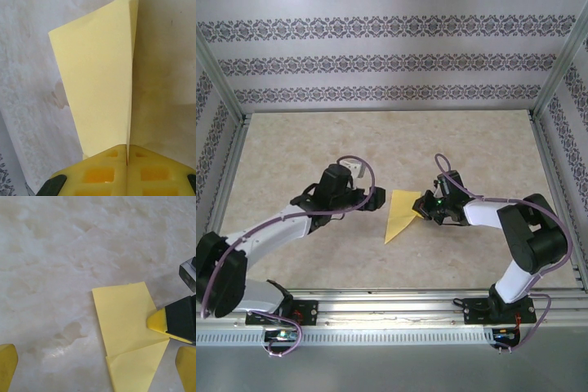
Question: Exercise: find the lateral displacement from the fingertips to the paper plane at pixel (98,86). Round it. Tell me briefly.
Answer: 0.02 meters to the left.

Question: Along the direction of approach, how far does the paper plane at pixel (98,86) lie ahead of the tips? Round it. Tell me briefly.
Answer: Roughly 0.04 meters ahead of the tips.

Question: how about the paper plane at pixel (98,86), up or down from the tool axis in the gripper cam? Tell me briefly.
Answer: Up.

